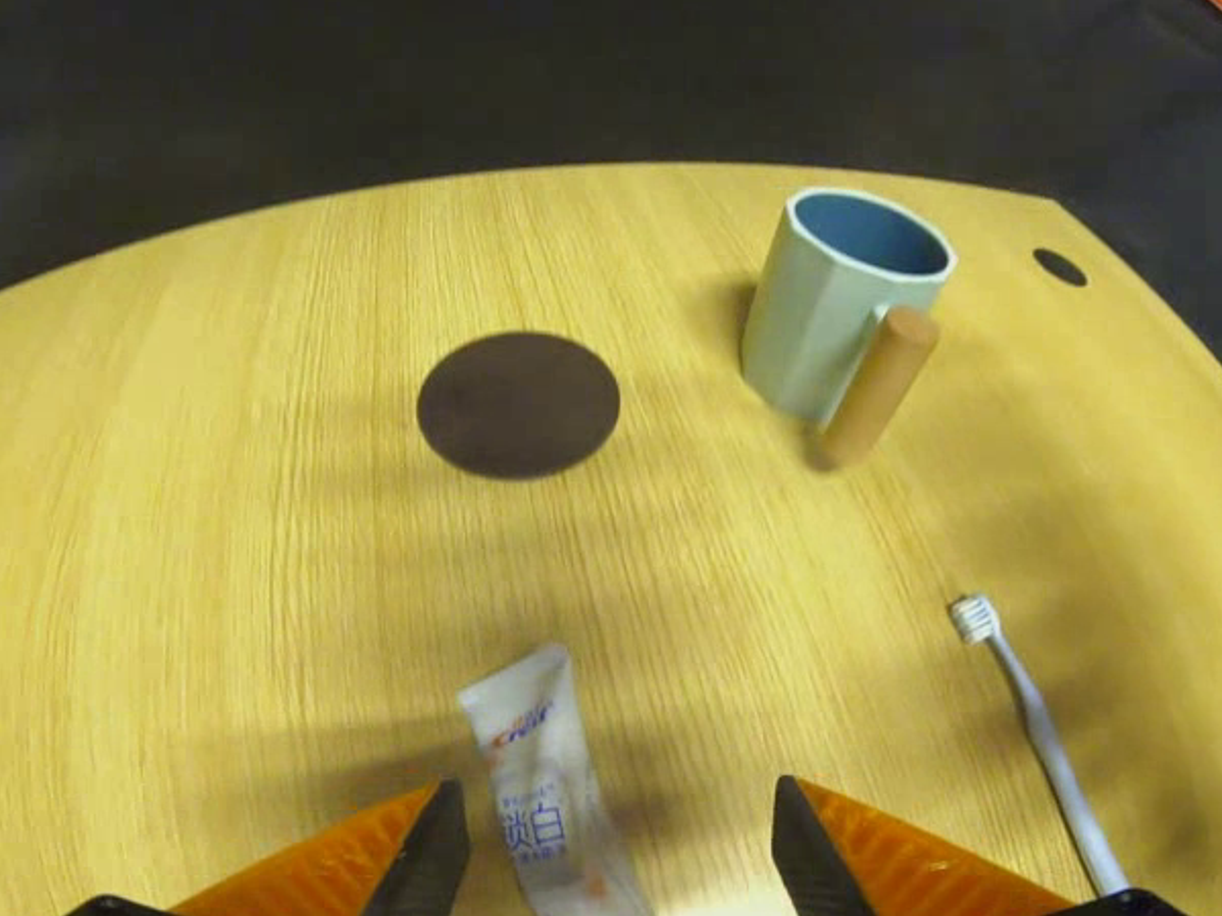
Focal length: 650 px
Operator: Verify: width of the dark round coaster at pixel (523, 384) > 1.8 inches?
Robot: Yes.
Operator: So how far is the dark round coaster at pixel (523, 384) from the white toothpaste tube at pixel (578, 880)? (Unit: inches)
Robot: 8.0 inches.
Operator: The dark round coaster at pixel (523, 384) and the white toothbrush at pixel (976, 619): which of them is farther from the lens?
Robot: The dark round coaster.
